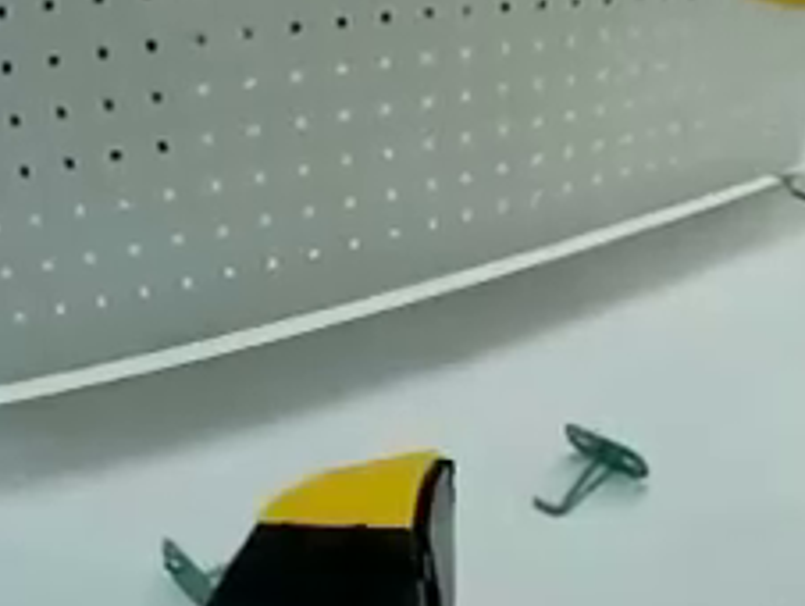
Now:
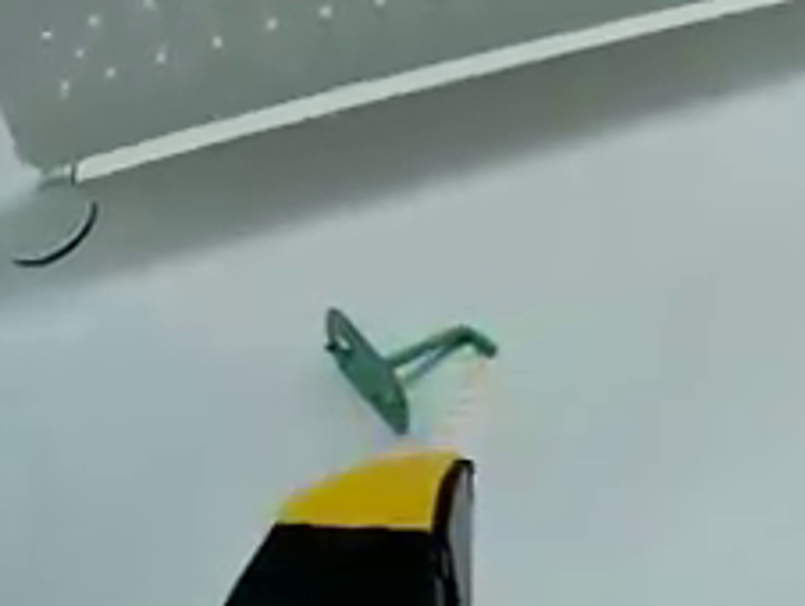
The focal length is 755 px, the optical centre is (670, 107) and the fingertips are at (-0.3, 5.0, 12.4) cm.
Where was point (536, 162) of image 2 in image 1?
[320, 416]
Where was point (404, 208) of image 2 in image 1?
[218, 455]
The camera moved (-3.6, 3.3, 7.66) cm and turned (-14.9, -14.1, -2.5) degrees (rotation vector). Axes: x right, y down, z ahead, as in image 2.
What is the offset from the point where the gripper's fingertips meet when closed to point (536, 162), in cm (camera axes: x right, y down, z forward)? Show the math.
Match in image 1: (320, 416)
Lens distortion: too large to triangulate
Depth by eye ~ 30.5 cm
Right of the camera = (x - centre x) * depth / focal length = (536 - 670) * 30.5 / 755 = -5.4 cm
Down from the camera = (y - centre y) * depth / focal length = (162 - 107) * 30.5 / 755 = 2.2 cm
Offset = (right, down, depth) - fingertips = (-5.4, 2.2, 30.5) - (-0.3, 5.0, 12.4) = (-5.1, -2.8, 18.1) cm
Between the fingers? no
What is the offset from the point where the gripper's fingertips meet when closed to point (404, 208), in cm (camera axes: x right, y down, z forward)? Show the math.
Match in image 1: (218, 455)
Lens distortion: too large to triangulate
Depth by eye ~ 27.7 cm
Right of the camera ~ -10.3 cm
Down from the camera ~ 3.9 cm
Offset = (right, down, depth) - fingertips = (-10.3, 3.9, 27.7) - (-0.3, 5.0, 12.4) = (-10.0, -1.1, 15.3) cm
Between the fingers? no
